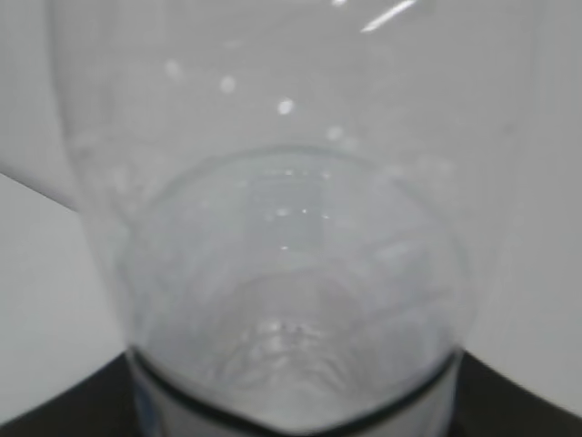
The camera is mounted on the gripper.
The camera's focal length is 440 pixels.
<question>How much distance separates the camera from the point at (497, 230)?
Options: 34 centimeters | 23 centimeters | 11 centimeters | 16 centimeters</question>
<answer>34 centimeters</answer>
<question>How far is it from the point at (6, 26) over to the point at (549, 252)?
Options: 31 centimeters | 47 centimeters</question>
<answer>47 centimeters</answer>
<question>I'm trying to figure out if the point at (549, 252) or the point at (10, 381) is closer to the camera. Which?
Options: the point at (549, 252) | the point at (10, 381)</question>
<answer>the point at (549, 252)</answer>
